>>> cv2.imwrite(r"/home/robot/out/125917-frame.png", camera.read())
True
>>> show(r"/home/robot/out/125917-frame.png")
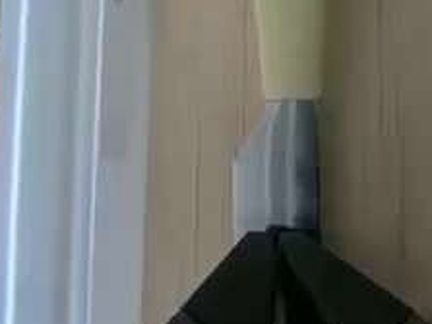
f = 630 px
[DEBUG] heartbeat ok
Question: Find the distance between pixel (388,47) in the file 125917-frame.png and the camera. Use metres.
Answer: Pixel (388,47) in the file 125917-frame.png sits 0.109 metres from the camera.

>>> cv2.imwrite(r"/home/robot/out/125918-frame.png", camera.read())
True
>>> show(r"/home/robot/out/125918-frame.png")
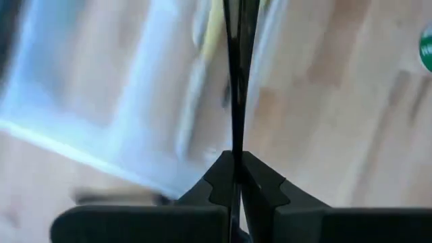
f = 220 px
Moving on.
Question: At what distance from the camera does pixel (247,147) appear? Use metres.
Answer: Along the camera's viewing axis, pixel (247,147) is 0.227 metres out.

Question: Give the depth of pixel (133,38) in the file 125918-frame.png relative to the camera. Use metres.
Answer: From the look of it, pixel (133,38) in the file 125918-frame.png is 0.245 metres from the camera.

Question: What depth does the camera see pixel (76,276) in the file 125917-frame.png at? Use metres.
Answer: Pixel (76,276) in the file 125917-frame.png appears at a camera distance of 0.119 metres.

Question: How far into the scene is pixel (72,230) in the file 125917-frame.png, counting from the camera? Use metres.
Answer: Pixel (72,230) in the file 125917-frame.png has a depth from the camera of 0.119 metres.

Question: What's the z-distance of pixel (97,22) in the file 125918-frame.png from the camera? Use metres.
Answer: The depth of pixel (97,22) in the file 125918-frame.png is 0.251 metres.

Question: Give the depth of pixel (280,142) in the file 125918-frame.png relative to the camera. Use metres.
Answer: Pixel (280,142) in the file 125918-frame.png sits 0.221 metres from the camera.

